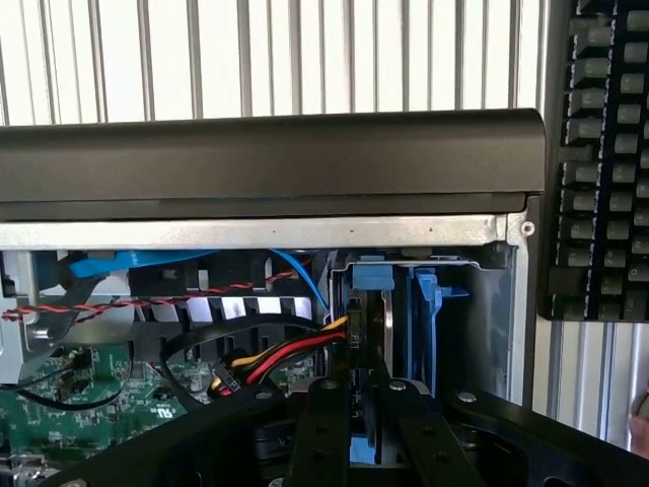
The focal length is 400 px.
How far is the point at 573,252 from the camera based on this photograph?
0.272 m

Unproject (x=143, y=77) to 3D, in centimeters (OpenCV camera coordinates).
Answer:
(-14.5, -13.7, 31.8)

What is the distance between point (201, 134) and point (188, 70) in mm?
208

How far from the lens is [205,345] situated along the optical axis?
0.773 feet

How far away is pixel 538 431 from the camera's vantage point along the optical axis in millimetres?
86

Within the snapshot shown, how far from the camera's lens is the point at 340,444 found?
0.078 metres

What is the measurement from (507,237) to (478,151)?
3.2 centimetres

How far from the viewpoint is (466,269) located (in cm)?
19.1

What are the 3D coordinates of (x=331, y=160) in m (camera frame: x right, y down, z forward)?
(0.002, -0.031, 0.140)

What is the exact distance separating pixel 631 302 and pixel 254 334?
0.259 meters

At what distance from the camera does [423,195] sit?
0.460 feet

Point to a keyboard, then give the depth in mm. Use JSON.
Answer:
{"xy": [598, 152], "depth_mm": 269}

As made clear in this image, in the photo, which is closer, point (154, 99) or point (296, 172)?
point (296, 172)

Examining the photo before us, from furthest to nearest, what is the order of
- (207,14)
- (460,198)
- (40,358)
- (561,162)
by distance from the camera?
1. (207,14)
2. (561,162)
3. (40,358)
4. (460,198)

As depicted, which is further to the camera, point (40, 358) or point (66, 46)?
point (66, 46)

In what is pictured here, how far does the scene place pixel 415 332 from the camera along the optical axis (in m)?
0.201

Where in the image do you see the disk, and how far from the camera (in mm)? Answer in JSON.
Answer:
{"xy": [372, 305], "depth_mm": 166}

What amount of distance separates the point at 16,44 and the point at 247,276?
294 mm

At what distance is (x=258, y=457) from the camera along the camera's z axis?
0.320 ft
